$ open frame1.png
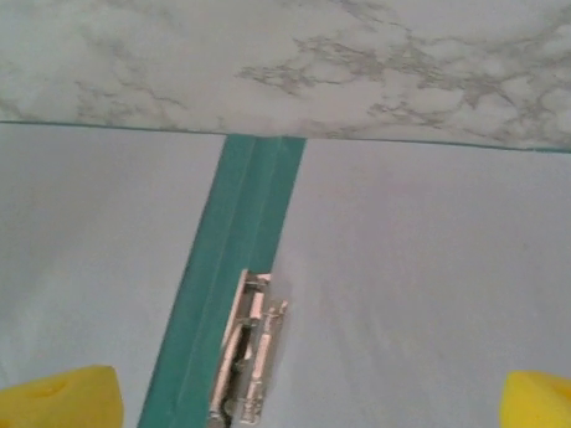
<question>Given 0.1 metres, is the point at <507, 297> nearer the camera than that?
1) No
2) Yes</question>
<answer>1</answer>
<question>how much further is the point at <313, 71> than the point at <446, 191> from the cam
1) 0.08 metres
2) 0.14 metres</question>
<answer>1</answer>
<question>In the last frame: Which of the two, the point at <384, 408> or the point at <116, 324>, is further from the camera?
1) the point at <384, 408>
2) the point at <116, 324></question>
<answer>2</answer>
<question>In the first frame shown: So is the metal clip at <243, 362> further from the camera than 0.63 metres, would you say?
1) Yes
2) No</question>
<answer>2</answer>
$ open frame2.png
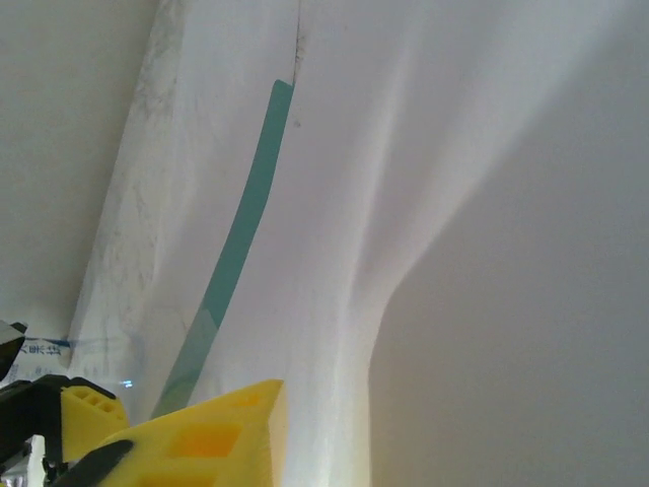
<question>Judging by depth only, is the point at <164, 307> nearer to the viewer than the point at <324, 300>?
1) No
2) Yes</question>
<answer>1</answer>
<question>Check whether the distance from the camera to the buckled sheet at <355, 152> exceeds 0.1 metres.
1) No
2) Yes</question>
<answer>2</answer>
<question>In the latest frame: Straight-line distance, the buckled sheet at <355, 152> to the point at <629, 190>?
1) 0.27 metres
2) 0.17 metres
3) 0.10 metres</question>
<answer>3</answer>
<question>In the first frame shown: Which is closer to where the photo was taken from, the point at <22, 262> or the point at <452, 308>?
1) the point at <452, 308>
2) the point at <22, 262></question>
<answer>1</answer>
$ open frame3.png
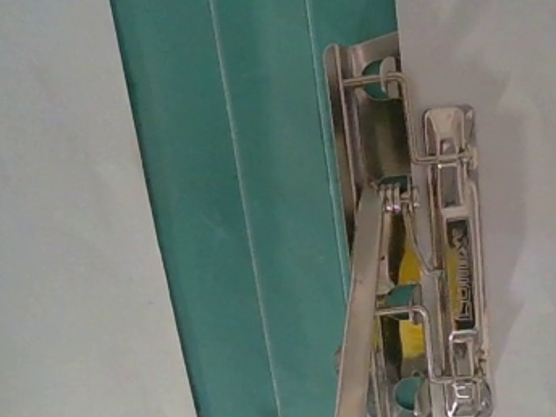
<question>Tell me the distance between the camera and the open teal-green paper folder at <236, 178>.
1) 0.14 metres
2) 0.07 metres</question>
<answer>1</answer>
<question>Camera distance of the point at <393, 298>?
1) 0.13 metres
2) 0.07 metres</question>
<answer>1</answer>
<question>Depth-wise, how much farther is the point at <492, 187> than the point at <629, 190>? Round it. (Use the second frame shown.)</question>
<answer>0.03 metres</answer>
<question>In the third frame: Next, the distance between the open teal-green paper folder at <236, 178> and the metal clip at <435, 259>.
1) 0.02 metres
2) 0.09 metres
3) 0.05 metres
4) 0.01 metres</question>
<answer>3</answer>
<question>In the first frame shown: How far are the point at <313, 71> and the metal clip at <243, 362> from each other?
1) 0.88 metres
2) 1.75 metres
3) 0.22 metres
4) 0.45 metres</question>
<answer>3</answer>
